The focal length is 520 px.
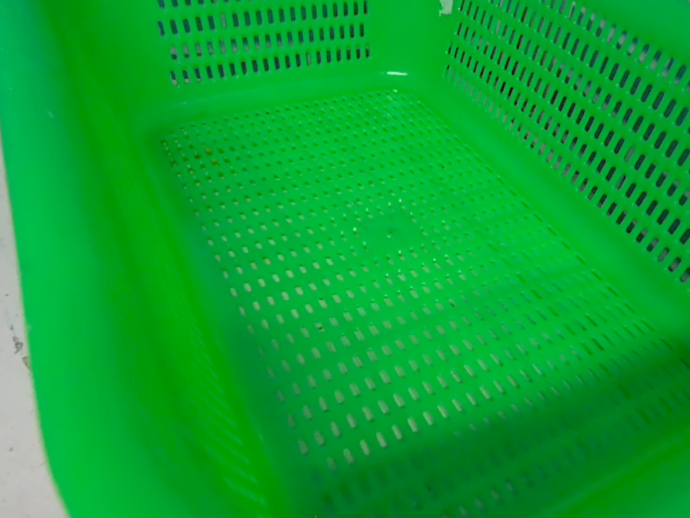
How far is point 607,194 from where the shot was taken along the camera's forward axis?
25.1cm

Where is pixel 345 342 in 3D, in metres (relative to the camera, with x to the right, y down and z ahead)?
(0.001, 0.034, 0.214)

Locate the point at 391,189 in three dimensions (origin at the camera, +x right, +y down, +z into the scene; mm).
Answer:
(27, -32, 286)

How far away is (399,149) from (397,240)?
72 mm

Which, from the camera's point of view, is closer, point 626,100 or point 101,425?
point 101,425

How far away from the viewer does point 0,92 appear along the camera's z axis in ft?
0.49

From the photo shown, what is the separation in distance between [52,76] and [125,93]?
143 millimetres

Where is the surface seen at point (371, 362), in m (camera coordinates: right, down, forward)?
(0.011, 0.040, 0.205)

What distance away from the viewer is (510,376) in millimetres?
202

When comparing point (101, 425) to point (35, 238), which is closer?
point (101, 425)

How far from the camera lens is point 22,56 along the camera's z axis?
163mm

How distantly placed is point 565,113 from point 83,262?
24.2 centimetres

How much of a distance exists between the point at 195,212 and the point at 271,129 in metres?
0.08

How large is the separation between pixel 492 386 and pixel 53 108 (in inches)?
6.39

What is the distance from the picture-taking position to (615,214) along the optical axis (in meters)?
0.25

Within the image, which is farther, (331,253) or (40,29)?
(331,253)

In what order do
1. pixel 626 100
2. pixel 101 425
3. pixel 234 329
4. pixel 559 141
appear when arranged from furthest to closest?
pixel 559 141 > pixel 626 100 > pixel 234 329 > pixel 101 425

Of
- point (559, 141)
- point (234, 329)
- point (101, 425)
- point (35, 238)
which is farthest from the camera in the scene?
point (559, 141)

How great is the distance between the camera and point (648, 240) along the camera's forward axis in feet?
0.76

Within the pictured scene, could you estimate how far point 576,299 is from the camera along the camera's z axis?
0.23 m

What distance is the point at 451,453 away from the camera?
0.17 m

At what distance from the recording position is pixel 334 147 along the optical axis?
1.012ft

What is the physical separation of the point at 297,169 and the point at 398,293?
0.10 metres
